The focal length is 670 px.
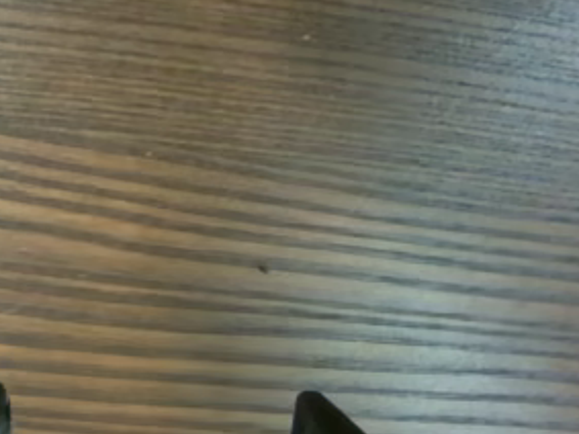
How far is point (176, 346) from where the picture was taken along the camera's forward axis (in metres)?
0.17

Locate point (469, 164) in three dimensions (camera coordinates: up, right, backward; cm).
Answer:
(1.3, 4.2, -17.0)

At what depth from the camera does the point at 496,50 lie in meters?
0.16

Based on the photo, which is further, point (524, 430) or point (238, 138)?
point (524, 430)

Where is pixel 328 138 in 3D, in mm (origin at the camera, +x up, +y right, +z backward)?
(18, 8, -156)

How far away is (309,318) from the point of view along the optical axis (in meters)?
0.18

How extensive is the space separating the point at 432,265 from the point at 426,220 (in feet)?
0.04

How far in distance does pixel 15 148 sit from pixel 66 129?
1.2 cm

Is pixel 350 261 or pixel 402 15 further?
pixel 350 261

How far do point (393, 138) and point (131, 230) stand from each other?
2.54 inches

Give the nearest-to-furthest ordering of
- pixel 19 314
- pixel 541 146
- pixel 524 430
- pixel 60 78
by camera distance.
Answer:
pixel 60 78 < pixel 19 314 < pixel 541 146 < pixel 524 430

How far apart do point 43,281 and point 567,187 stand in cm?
13.2

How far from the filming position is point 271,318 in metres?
0.17

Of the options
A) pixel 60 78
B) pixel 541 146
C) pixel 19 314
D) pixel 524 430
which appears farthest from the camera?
pixel 524 430

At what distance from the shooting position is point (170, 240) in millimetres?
156

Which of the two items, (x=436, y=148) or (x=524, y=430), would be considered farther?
(x=524, y=430)

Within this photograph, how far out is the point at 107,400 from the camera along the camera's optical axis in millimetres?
171

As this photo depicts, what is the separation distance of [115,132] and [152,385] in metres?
0.07

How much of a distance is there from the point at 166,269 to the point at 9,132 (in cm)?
5.0

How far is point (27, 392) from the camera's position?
0.535 ft

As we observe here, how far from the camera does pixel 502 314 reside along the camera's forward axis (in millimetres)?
194

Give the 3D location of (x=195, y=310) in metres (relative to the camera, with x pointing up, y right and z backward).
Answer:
(-0.023, -0.024, -0.167)

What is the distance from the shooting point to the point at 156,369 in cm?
17.1
